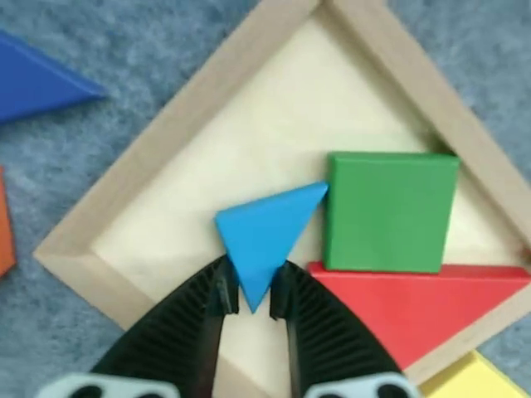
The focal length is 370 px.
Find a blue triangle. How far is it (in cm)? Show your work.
Location: (260, 230)
Opposite edges: (226, 209), (291, 248)
Span in the image = sqrt((291 - 226)^2 + (248 - 209)^2) = 76 px
Actual span ≈ 2.2 cm
Distance from the camera = focal length * actual span / span in the image = 370 * 2.2 / 76 = 10.7 cm
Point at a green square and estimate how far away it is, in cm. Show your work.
Location: (390, 199)
Opposite edges: (327, 209), (449, 214)
Span in the image = sqrt((449 - 327)^2 + (214 - 209)^2) = 122 px
Actual span ≈ 3.3 cm
Distance from the camera = focal length * actual span / span in the image = 370 * 3.3 / 122 = 10.0 cm
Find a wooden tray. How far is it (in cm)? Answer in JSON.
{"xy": [314, 78], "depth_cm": 10.1}
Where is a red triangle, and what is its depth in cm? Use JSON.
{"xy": [413, 311], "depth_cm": 11.5}
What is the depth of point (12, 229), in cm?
11.9
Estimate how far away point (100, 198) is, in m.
0.11
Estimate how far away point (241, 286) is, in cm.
11.7
